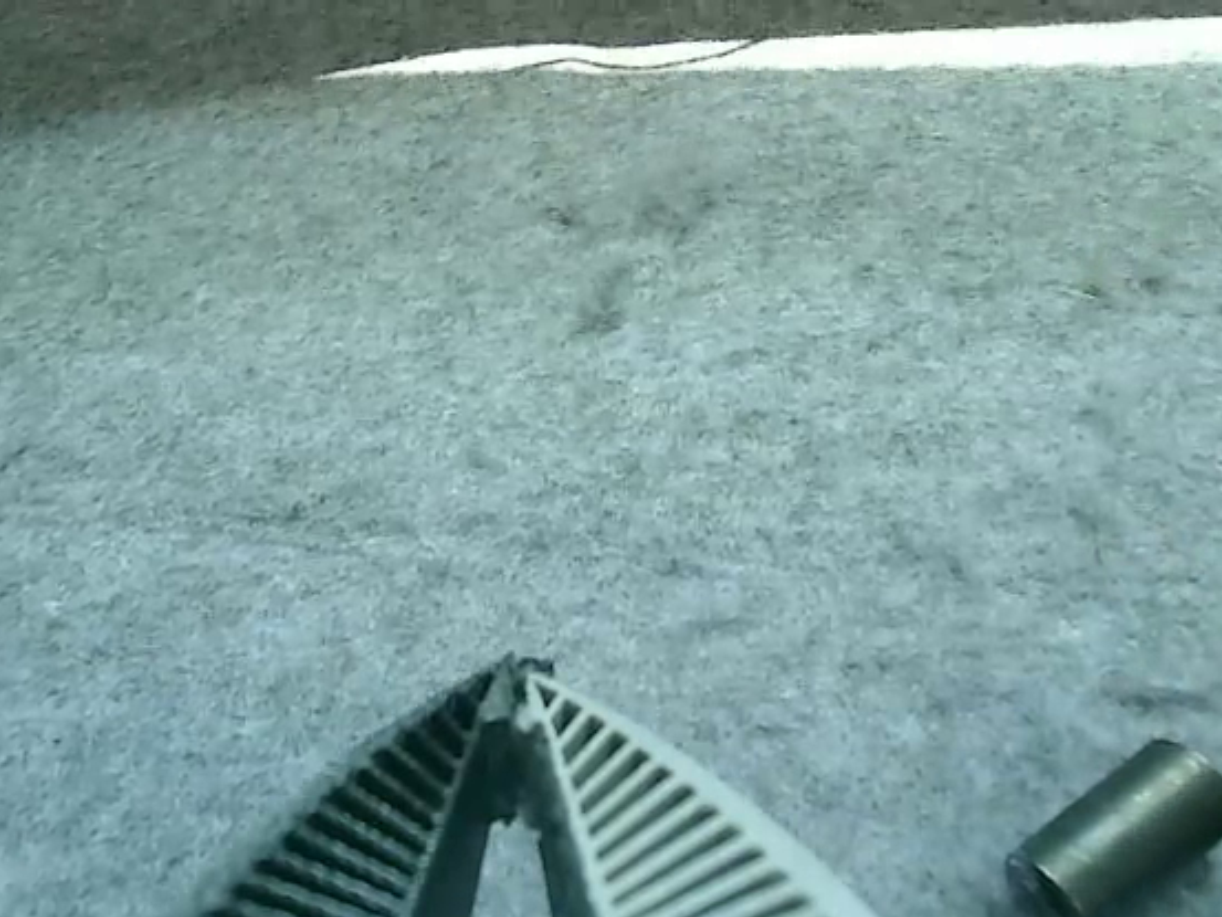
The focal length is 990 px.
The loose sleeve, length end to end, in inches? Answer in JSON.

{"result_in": 1.4}

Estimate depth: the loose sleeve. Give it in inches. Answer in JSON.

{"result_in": 6.2}

